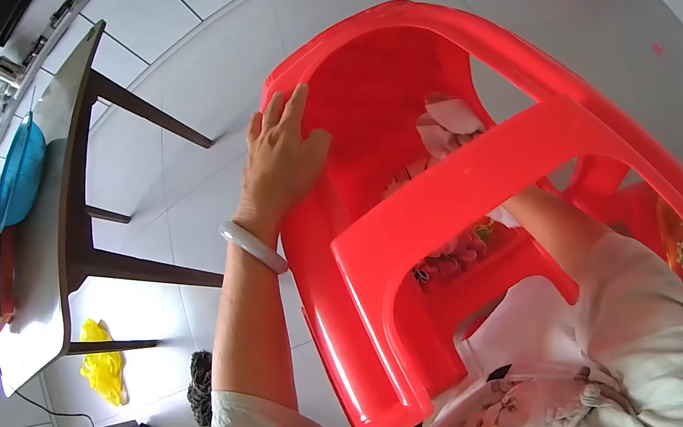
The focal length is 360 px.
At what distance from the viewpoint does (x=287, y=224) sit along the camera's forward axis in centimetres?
32.3

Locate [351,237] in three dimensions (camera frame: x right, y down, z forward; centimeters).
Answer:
(0.7, 1.7, 25.1)

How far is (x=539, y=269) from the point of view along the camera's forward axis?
0.493 m

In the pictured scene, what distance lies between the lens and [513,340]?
499 mm

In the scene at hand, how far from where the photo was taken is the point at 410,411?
0.184 m

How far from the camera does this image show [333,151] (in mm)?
633

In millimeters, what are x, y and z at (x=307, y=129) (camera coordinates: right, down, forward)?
(-64, -148, 619)

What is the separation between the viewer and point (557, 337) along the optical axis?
459 millimetres

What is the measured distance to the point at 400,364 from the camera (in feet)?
0.652

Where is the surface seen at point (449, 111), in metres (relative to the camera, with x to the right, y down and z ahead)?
(0.169, -0.171, 0.551)

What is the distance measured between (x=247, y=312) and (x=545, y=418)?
0.243m

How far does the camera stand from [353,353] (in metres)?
0.239

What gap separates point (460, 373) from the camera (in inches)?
19.35
